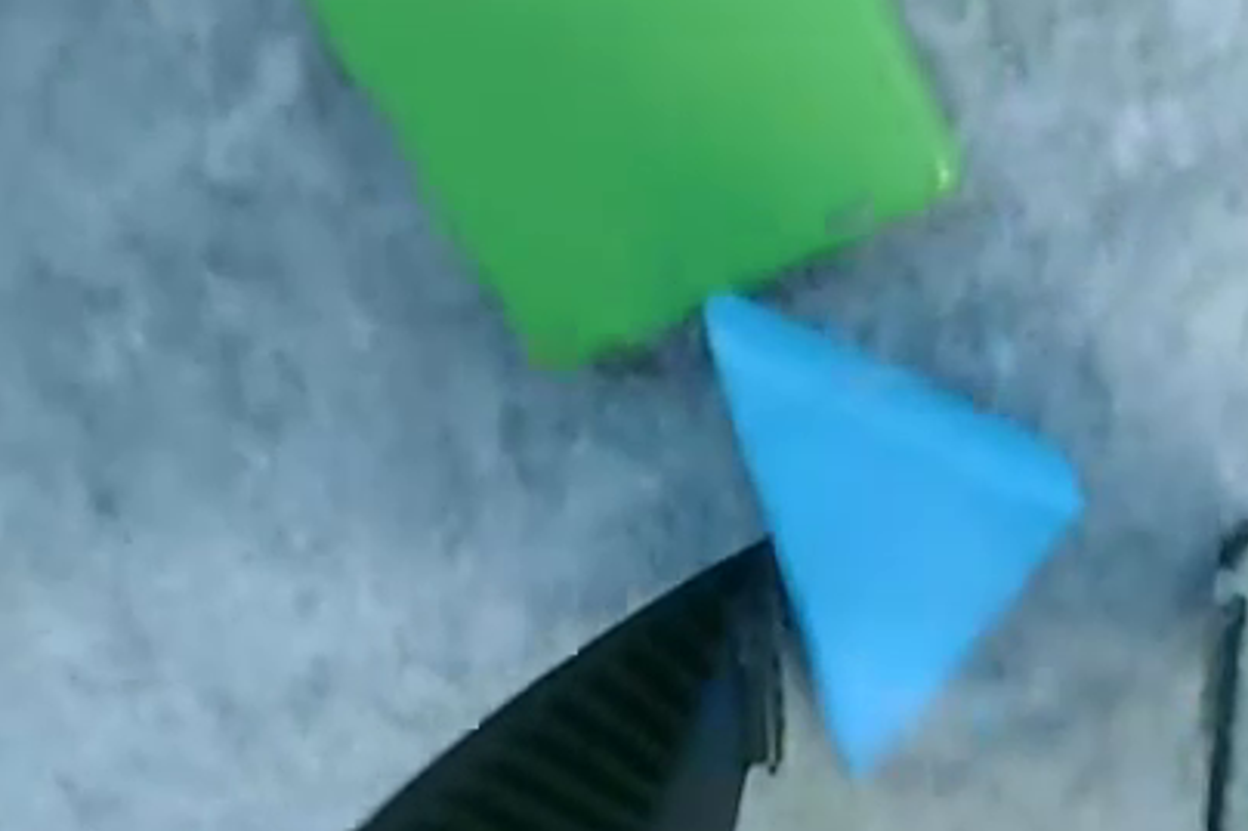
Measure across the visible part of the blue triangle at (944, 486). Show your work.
Actual span ~ 2.4 cm
Opposite edges: (774, 539), (1058, 452)
Apparent span = sqrt((1058 - 774)**2 + (539 - 452)**2) = 297 px
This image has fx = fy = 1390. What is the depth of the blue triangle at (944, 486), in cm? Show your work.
Distance from the camera = focal length * actual span / apparent span = 1390 * 2.4 / 297 = 11.2 cm
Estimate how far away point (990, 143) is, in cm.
10.7
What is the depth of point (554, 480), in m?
0.122
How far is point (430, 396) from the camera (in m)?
0.119
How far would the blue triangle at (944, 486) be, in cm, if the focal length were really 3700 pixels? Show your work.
Distance from the camera = focal length * actual span / apparent span = 3700 * 2.4 / 297 = 29.9 cm
